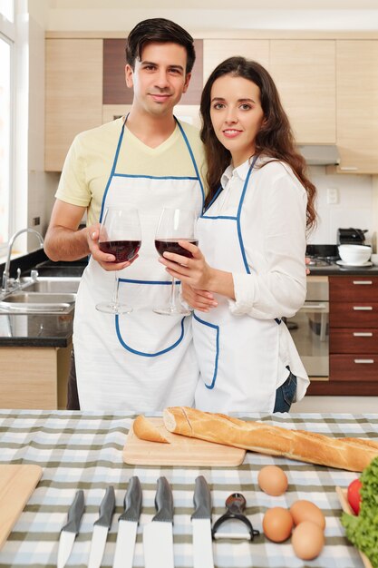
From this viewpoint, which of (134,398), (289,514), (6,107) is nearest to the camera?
(289,514)

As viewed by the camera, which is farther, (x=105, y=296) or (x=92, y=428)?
(x=105, y=296)

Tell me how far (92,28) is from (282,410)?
3.58 meters

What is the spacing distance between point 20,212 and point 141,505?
3.17 m

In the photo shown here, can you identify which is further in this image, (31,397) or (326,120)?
(326,120)

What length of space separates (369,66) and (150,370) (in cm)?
324

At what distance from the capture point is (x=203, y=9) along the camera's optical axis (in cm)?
437

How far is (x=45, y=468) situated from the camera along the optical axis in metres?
1.01

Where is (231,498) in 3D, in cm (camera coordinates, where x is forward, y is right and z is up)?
(90, 6, -31)

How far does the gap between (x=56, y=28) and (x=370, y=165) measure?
2325 millimetres

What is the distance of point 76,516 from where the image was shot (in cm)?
85

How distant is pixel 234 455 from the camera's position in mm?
1031

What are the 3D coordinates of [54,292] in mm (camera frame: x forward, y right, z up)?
(3225, -693, -44)

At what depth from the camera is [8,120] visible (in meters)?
3.77

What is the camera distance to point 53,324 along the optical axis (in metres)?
2.22

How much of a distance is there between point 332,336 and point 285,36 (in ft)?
6.52

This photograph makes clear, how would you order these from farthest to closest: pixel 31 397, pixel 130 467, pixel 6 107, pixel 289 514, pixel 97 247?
pixel 6 107 > pixel 31 397 > pixel 97 247 > pixel 130 467 > pixel 289 514

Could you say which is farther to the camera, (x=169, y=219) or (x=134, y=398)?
(x=134, y=398)

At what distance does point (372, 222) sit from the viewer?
4.56 m

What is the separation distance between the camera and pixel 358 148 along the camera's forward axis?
416 cm

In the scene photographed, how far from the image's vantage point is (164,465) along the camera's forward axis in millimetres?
1016

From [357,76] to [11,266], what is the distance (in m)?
2.55

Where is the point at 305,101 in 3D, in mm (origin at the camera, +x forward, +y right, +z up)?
(4152, 772, 1215)
